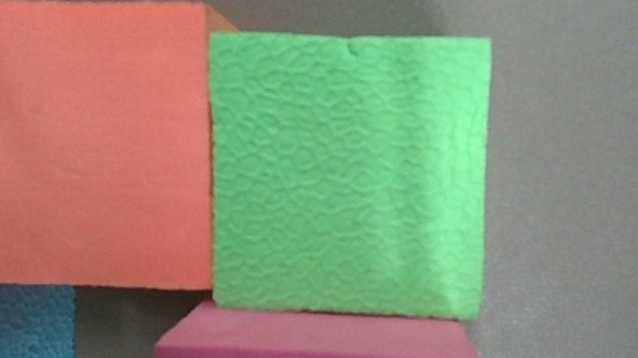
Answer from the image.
would the green block at [351, 139] be more than 3cm across
a) No
b) Yes
b
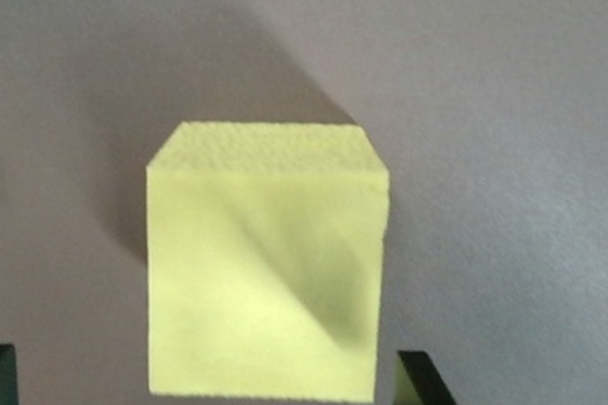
would the yellow block at [265, 212] be more than 8cm across
a) No
b) Yes
a
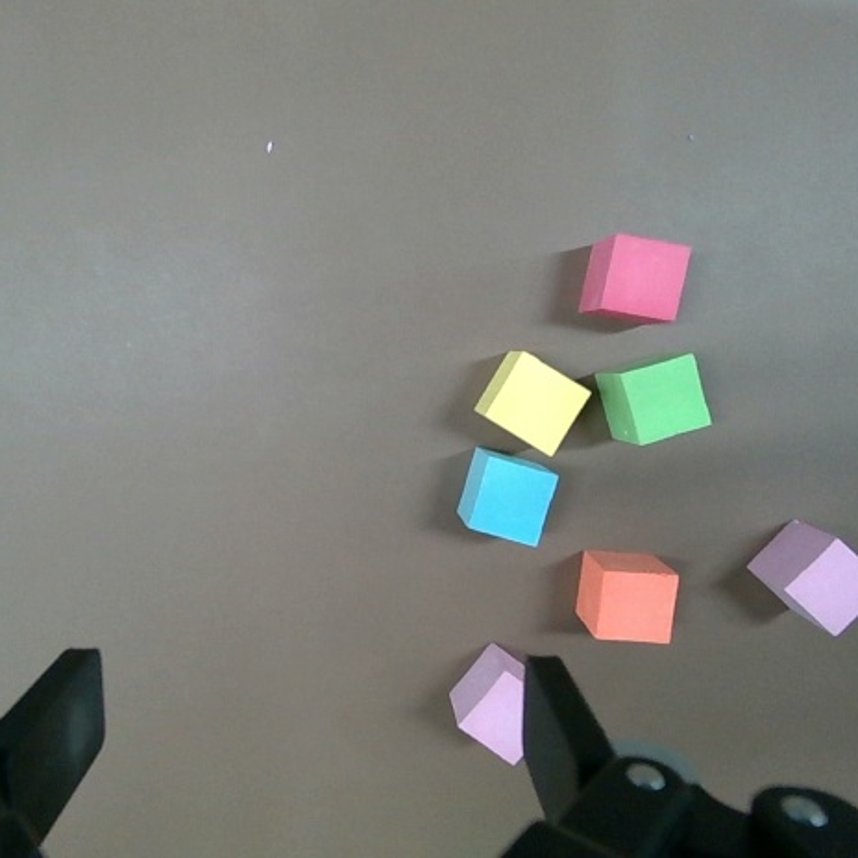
would the orange block at [625, 600] be more than 10cm across
a) No
b) Yes
a
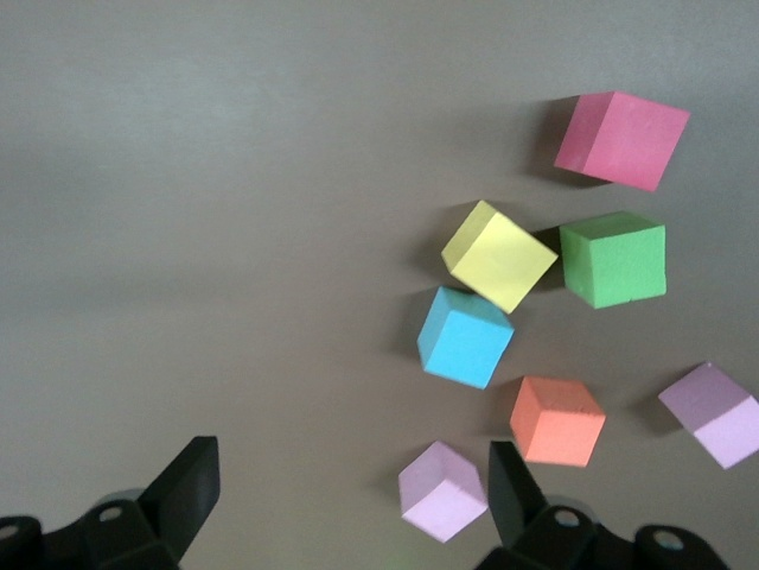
would the lilac block at [441, 486] be more than 3.9cm across
a) No
b) Yes
b
